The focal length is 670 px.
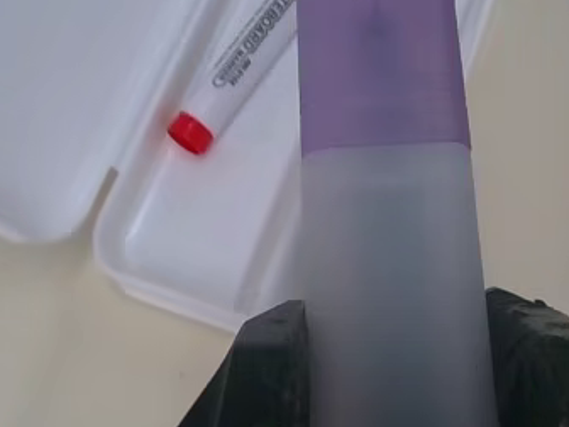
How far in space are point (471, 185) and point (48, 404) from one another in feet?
0.513

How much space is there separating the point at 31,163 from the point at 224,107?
0.197 feet

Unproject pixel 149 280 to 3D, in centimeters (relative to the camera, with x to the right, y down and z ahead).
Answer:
(-4.1, 2.1, 20.8)

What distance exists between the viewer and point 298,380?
0.078m

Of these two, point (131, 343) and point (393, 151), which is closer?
point (393, 151)

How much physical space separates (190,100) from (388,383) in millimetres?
150

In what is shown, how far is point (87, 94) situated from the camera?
0.662ft

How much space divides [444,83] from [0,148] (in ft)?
0.417

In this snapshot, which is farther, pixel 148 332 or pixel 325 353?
pixel 148 332

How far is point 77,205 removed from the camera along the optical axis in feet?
0.657

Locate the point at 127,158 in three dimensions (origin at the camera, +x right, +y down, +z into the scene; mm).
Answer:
(-48, -17, 211)

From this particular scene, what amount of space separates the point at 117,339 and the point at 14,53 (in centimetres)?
8.5

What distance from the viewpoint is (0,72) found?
0.179 meters

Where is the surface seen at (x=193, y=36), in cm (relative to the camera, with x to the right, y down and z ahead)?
(-2.9, -5.8, 22.6)

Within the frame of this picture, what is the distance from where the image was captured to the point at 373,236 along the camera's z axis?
3.58 inches

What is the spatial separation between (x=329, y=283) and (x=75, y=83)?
0.134 meters

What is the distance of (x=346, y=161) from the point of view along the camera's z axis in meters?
0.096

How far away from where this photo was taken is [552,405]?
6.7cm

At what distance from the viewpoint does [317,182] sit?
0.315 feet

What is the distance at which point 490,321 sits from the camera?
0.294 feet
